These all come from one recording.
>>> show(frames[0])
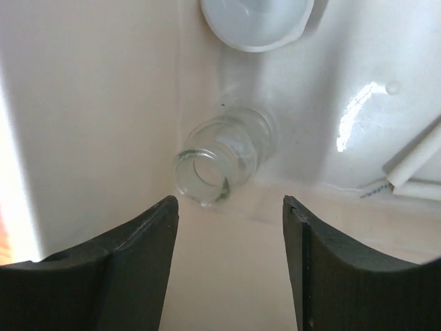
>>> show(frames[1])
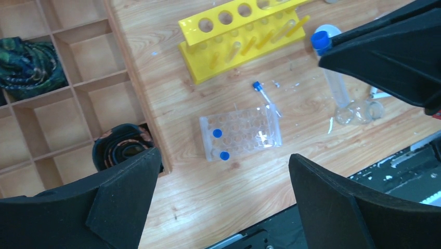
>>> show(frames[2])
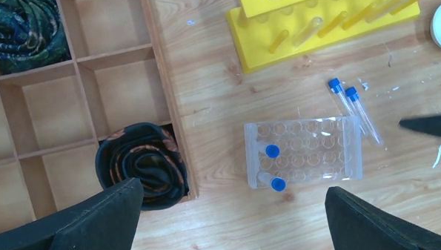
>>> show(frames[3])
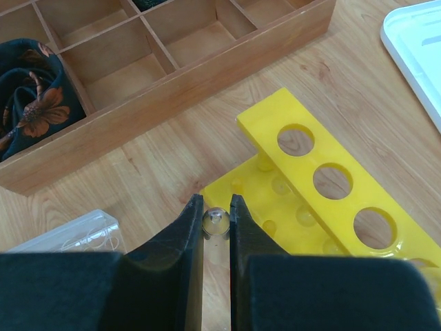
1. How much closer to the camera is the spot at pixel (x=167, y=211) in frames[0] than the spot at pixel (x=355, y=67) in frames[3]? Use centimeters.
17.4 cm
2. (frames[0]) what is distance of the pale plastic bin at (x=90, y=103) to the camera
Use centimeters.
11.8 cm
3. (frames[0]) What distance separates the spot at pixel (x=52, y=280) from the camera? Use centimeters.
5.3 cm
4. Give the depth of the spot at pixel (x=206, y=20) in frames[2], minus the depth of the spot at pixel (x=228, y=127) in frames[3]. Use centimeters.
11.5 cm
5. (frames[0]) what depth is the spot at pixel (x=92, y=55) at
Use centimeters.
11.5 cm
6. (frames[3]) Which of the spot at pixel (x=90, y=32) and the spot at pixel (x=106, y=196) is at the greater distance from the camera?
The spot at pixel (x=90, y=32)
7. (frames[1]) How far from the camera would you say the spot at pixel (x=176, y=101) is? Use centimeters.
39.8 cm
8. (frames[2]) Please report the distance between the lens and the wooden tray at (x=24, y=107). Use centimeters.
38.0 cm
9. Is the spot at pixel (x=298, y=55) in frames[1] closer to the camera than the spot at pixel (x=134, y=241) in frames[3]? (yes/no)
No
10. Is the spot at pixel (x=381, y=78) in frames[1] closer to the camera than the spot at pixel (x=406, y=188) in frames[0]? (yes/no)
Yes
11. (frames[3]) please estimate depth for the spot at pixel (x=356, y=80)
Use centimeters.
29.5 cm
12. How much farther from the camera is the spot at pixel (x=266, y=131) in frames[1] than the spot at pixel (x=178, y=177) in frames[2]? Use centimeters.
7.1 cm
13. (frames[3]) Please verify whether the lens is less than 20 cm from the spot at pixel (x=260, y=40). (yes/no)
No
